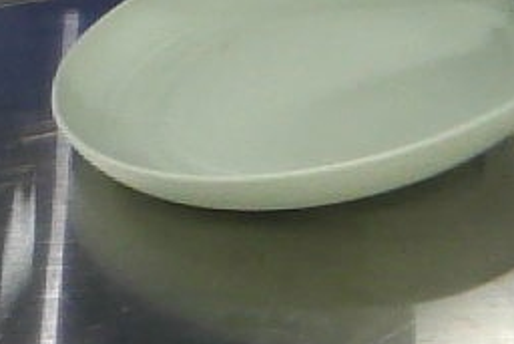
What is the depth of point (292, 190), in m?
0.314
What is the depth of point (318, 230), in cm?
34.7
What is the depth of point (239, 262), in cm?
34.3
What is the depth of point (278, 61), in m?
0.454
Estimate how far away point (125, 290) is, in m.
0.358
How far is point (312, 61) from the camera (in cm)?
44.7
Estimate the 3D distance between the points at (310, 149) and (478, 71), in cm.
8.9
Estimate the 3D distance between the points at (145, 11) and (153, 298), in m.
0.166
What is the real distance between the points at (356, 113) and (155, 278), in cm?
10.2
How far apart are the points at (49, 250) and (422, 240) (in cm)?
12.9
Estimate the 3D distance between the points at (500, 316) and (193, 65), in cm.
18.9
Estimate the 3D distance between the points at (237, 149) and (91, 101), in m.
0.074
